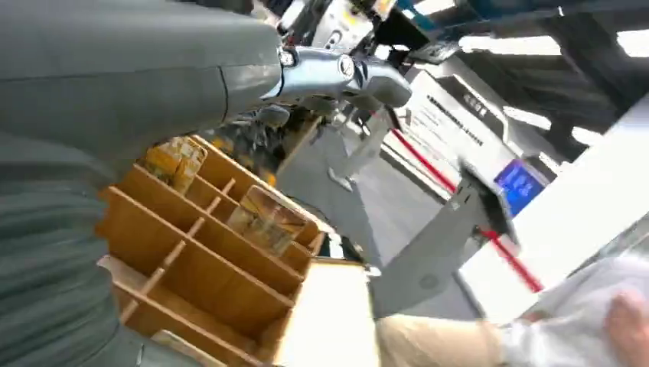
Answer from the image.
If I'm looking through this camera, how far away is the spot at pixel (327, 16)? approximately 1.68 m
